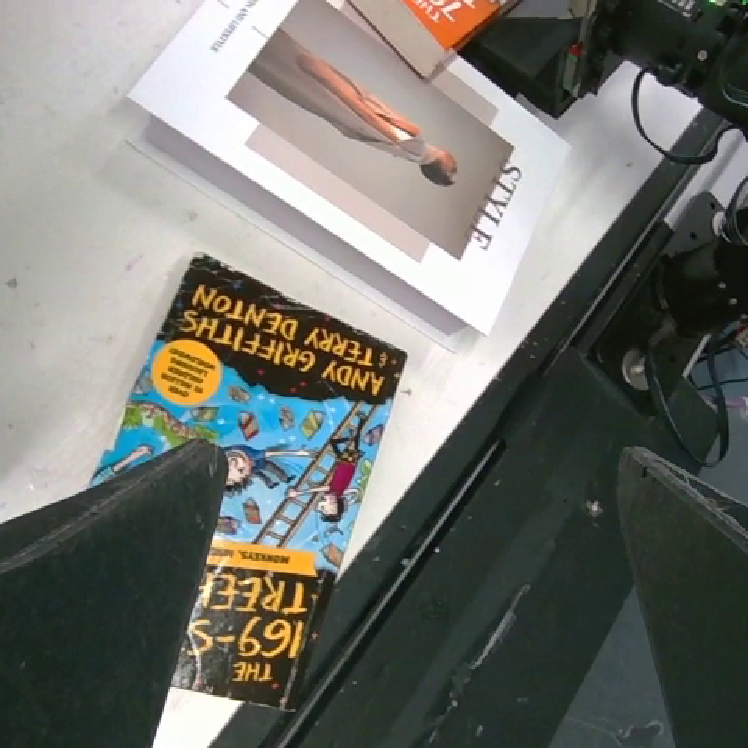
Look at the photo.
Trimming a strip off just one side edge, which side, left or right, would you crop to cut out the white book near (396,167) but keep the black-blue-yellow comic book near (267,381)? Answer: right
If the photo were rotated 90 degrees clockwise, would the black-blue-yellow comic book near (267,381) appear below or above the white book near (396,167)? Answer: above
